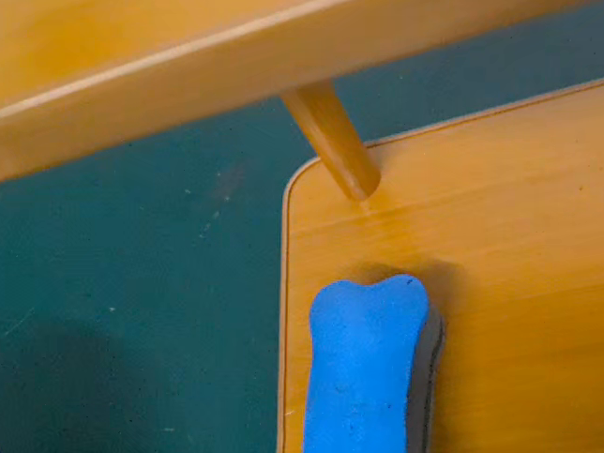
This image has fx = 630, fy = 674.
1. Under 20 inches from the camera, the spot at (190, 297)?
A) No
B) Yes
B
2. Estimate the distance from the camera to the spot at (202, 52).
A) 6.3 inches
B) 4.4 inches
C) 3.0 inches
B
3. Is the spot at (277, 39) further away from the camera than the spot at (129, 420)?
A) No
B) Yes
A
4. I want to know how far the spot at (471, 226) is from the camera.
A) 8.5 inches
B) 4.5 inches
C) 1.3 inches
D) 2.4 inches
A
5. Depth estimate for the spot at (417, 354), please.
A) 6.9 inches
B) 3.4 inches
A
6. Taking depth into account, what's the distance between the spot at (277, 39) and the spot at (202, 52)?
0.5 inches
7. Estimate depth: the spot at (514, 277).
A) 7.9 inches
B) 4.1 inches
A
